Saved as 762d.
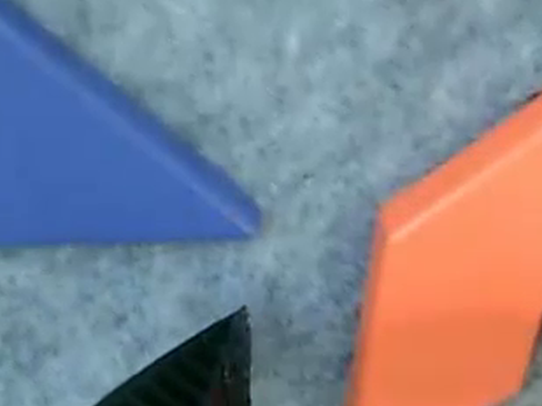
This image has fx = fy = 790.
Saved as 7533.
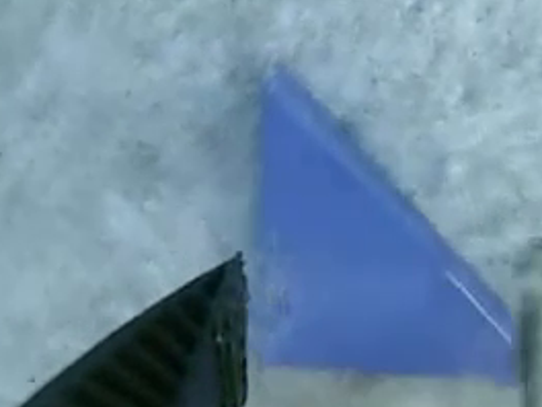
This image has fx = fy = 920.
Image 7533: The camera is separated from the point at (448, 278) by 14.1 centimetres.
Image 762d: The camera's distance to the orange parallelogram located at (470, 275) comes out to 11.0 centimetres.
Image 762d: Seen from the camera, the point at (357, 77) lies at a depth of 10.7 centimetres.
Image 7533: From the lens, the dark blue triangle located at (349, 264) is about 14.0 centimetres away.
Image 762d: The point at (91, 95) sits 9.9 centimetres from the camera.
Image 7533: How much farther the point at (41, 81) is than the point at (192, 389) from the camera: 2.4 centimetres.
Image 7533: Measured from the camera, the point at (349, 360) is 15.1 centimetres away.
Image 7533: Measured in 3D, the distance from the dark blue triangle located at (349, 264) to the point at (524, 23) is 4.3 centimetres.
